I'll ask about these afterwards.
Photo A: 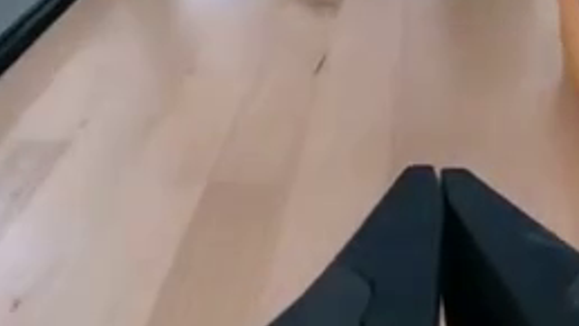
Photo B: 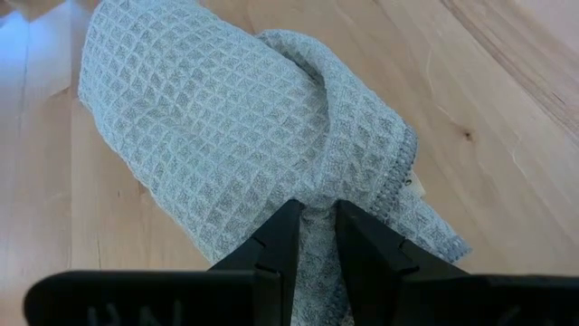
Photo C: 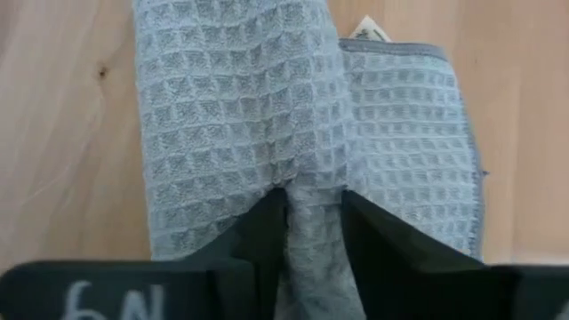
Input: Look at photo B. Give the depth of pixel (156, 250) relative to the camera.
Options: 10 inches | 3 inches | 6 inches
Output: 6 inches
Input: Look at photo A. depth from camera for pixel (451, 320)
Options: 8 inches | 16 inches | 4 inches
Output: 4 inches
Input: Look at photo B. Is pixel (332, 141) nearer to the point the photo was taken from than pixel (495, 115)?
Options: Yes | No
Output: Yes
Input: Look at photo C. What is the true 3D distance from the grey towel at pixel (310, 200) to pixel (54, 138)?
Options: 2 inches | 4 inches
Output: 4 inches
